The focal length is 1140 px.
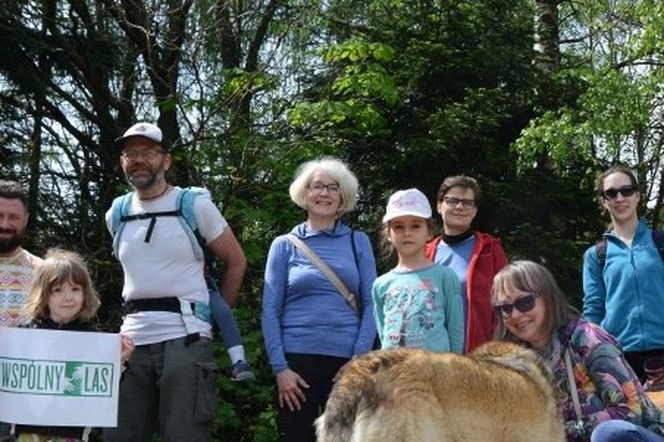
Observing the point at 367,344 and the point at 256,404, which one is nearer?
the point at 367,344

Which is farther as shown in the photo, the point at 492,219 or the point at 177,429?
the point at 492,219

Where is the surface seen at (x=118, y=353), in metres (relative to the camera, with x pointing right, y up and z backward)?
(-1.21, -0.75, -6.50)

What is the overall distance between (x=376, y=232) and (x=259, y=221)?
161cm

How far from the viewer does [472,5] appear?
44.6ft

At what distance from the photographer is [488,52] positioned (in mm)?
13180

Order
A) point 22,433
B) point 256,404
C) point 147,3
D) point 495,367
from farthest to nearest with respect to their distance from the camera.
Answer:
point 147,3, point 256,404, point 22,433, point 495,367

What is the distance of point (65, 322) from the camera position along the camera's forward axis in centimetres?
660

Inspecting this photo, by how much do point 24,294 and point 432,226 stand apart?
8.50 feet

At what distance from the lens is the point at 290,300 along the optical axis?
275 inches

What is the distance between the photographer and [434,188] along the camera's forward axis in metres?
12.6

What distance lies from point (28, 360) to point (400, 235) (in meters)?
2.24

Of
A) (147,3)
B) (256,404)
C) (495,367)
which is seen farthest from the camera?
(147,3)

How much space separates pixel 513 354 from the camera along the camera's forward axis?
217 inches

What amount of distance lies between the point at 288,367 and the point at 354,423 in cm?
194

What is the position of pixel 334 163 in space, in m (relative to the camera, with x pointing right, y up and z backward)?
(0.01, 0.35, -7.10)

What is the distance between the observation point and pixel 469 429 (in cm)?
516

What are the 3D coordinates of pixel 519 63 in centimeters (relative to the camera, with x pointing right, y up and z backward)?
(218, 183, -1333)

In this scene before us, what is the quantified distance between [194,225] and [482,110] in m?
6.36

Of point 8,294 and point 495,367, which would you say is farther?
point 8,294

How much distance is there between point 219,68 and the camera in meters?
13.7

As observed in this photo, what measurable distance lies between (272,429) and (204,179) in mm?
2635

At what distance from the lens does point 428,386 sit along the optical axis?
5.01 m
